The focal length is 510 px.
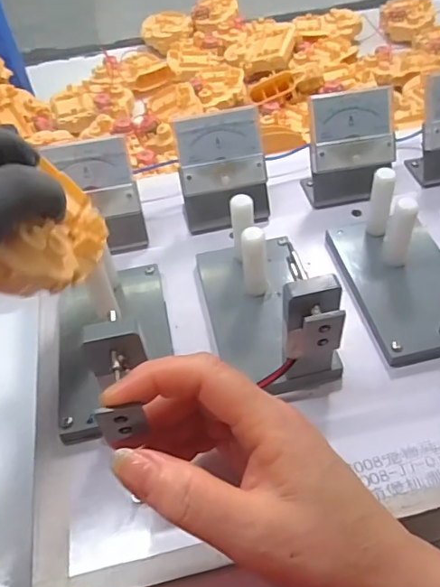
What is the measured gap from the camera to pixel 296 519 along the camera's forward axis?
19.2 cm

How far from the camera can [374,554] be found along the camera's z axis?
0.643 feet

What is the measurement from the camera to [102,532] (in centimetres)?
26.0

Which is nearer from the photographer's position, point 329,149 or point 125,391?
point 125,391

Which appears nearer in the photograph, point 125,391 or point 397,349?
point 125,391

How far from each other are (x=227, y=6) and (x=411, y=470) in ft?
2.46

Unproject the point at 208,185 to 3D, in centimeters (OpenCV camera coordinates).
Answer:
(-0.9, -8.0, 38.1)

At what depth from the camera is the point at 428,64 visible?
2.059 feet

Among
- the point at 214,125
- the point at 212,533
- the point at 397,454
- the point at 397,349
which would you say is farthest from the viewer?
the point at 214,125

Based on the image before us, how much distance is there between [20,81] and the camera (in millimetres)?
624

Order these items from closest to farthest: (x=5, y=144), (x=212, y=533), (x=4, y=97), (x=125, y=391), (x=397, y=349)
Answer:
(x=212, y=533) → (x=125, y=391) → (x=5, y=144) → (x=397, y=349) → (x=4, y=97)

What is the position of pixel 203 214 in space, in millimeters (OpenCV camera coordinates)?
(-12, -61, 395)

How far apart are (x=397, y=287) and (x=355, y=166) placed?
0.352ft

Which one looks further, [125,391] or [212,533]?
[125,391]

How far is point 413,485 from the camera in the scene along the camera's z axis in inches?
10.25

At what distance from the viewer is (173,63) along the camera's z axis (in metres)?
0.69

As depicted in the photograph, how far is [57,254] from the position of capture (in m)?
0.26

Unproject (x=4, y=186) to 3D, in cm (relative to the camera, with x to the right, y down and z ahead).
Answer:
(-9.1, -4.5, 22.1)

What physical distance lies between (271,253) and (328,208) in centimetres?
7.3

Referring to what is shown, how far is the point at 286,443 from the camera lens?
207mm

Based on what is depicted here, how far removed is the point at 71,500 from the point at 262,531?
0.420 ft

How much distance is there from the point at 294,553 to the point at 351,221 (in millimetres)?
261

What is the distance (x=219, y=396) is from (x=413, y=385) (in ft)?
0.46
